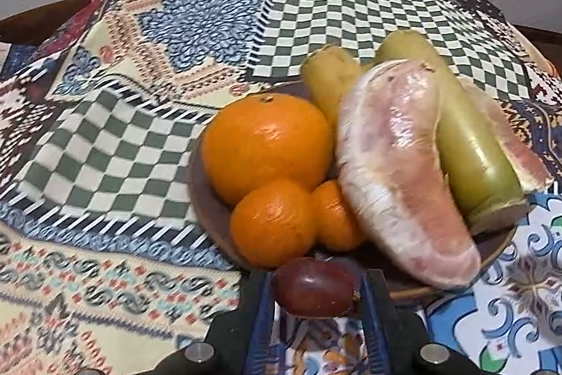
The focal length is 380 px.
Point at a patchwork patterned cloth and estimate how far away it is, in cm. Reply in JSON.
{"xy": [39, 245], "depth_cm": 15.4}
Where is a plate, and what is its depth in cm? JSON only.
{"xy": [211, 209], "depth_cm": 18.1}
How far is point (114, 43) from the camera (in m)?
0.28
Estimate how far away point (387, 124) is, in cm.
15.7
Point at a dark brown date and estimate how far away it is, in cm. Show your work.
Position in the image: (320, 290)
Endpoints: (316, 260), (316, 317)
Apparent size = 317 − 260 = 57 px
Physical size ≈ 1.8 cm
Distance = focal length × physical size ÷ apparent size = 380 × 1.8 ÷ 57 = 12.0 cm
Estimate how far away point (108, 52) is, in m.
0.28
